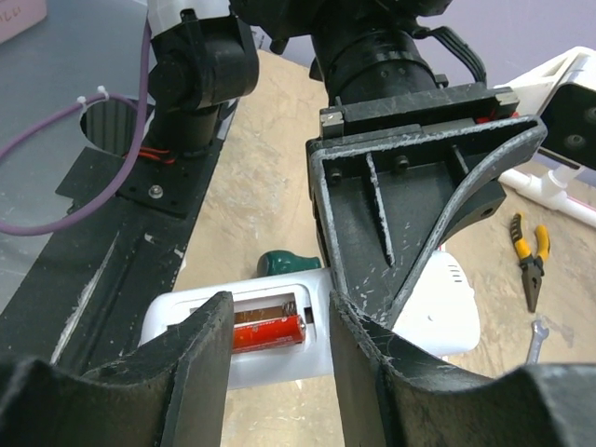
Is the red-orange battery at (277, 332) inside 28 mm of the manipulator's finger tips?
Yep
